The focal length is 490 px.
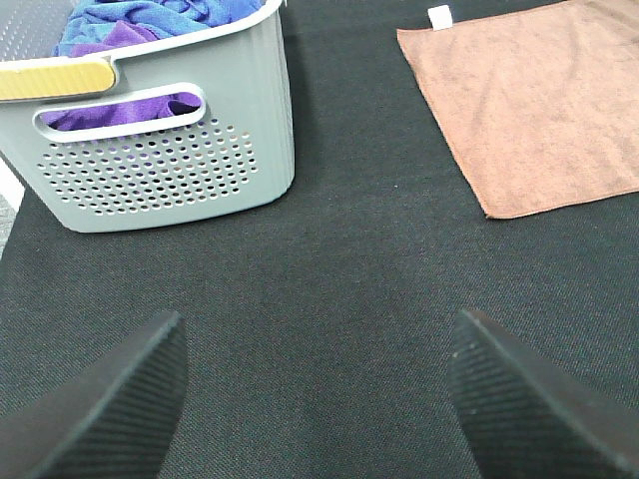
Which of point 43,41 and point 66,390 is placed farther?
point 43,41

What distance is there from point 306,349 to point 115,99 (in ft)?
0.749

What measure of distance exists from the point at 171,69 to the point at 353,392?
26.0 cm

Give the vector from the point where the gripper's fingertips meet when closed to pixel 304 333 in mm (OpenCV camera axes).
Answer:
(-11, 60, 268)

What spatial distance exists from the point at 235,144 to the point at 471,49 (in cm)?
37.6

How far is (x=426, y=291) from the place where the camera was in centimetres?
40.6

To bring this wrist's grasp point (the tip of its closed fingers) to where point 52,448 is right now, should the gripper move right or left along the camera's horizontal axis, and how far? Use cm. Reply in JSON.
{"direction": "left", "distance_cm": 3.4}

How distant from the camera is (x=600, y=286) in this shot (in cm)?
39.8

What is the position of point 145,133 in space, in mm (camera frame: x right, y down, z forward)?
(-130, -64, 374)

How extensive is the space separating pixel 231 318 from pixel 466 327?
0.315m

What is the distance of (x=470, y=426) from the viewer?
0.109 meters

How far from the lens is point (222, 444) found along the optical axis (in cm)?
34.0

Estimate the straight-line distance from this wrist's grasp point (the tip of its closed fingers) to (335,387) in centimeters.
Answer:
25.7

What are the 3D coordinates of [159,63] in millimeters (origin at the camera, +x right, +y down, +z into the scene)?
(-106, -103, 331)

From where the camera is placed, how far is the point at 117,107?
0.396m

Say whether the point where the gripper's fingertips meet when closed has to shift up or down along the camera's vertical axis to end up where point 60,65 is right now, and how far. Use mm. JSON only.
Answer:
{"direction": "up", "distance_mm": 128}

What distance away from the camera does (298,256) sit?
1.436ft

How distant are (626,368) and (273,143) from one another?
12.51 inches

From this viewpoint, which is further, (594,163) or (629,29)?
(629,29)

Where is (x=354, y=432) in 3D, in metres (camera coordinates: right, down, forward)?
(0.025, 0.147, 0.339)

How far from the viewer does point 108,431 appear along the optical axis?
7.9cm

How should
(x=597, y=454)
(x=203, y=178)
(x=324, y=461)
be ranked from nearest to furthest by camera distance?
1. (x=597, y=454)
2. (x=324, y=461)
3. (x=203, y=178)

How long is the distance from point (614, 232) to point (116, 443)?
456mm

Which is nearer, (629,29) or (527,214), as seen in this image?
(527,214)

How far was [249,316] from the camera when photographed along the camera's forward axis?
1.319ft

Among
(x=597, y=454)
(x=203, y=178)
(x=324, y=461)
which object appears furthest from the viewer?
(x=203, y=178)

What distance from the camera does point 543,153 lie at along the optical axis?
19.69 inches
